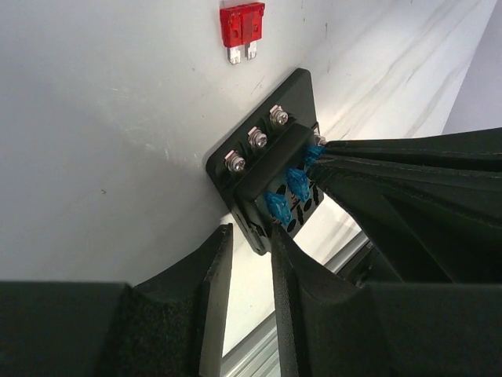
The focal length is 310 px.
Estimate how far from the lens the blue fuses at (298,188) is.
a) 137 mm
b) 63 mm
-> a
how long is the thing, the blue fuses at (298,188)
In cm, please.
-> 1.4 cm
